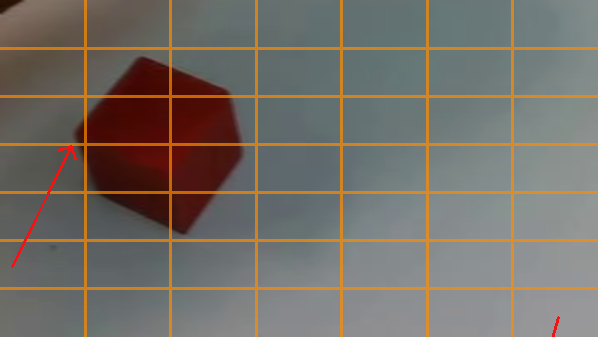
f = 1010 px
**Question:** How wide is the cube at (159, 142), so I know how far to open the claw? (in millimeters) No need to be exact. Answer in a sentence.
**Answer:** The estimated width of the cube at (159, 142) is 69 mm.

